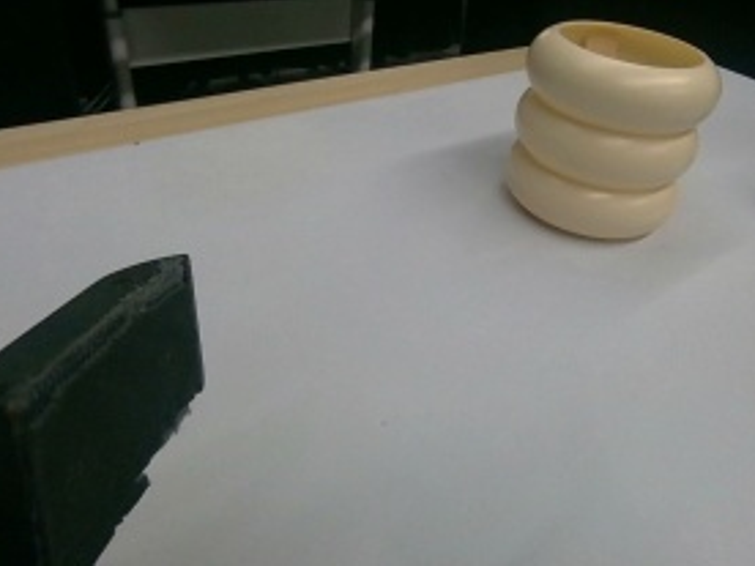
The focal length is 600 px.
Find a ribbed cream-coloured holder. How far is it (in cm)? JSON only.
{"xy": [622, 94], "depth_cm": 28.4}
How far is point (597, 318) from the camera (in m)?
0.284
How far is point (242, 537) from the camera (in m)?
0.180
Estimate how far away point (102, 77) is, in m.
1.493
